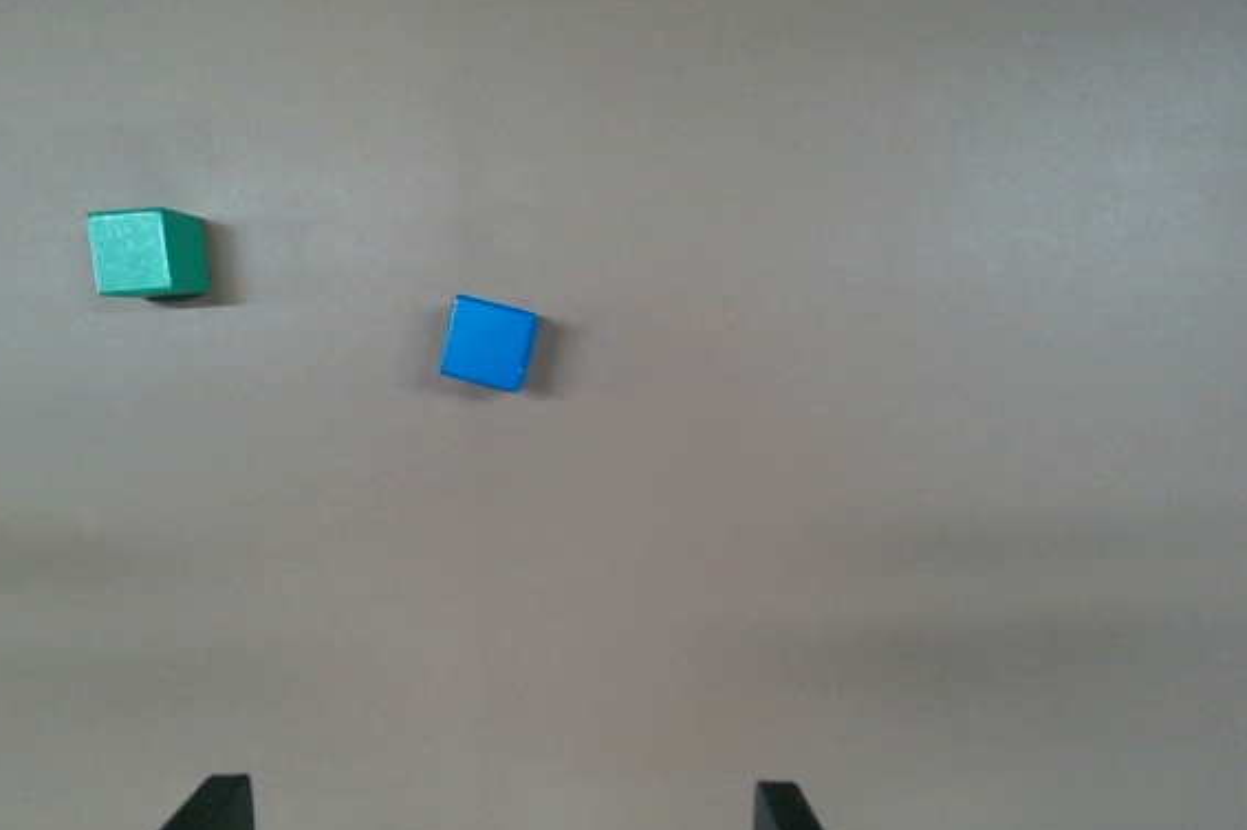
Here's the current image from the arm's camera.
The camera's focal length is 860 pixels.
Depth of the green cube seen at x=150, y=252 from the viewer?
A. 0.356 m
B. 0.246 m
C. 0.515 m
C

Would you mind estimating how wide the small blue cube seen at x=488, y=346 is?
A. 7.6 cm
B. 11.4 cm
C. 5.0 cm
C

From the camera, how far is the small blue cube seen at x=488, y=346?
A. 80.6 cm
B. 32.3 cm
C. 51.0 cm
C

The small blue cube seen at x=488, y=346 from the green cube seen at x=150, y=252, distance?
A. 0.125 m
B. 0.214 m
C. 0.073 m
B

